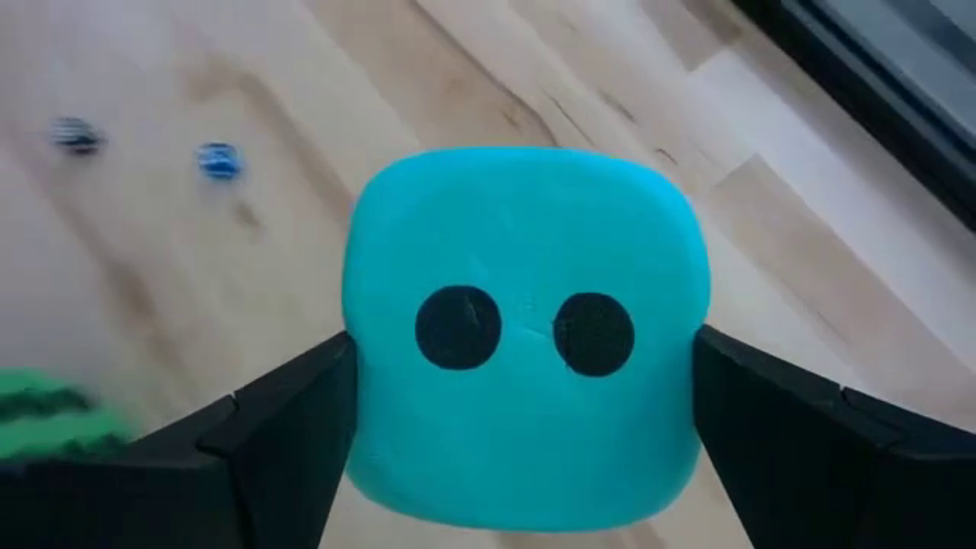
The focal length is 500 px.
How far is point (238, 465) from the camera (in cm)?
6.0
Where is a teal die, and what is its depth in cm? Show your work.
Pixel: (526, 275)
Edge pixels: (356, 339), (691, 339)
Apparent span = 691 - 356 = 335 px
Actual span ≈ 6.8 cm
Depth = focal length * actual span / apparent span = 500 * 6.8 / 335 = 10.1 cm
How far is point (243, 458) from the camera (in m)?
0.061
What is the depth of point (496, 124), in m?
0.260
